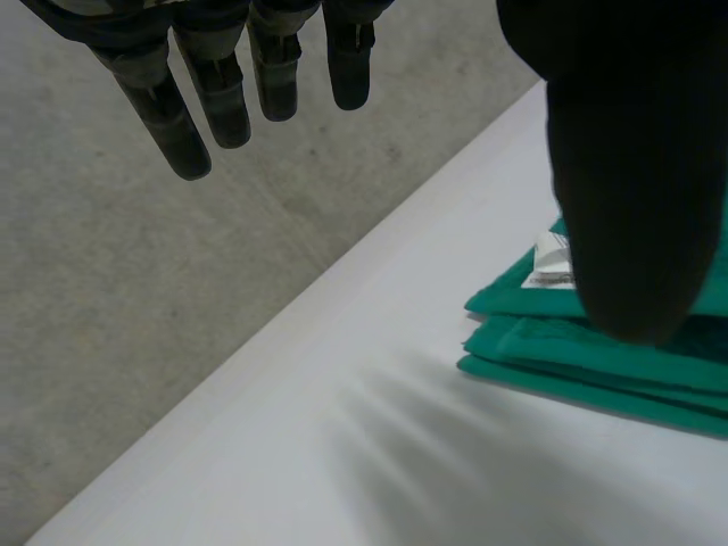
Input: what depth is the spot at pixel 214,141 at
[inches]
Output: Approximately 24.5 inches.
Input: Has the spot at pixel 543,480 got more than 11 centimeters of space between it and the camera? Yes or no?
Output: yes
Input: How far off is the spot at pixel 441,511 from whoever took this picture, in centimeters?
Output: I'd estimate 20.6 centimeters.
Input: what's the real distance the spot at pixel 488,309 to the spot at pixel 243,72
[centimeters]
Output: I'd say 52.3 centimeters.
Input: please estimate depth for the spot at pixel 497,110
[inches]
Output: Maybe 31.9 inches.
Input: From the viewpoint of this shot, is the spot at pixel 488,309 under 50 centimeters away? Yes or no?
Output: yes
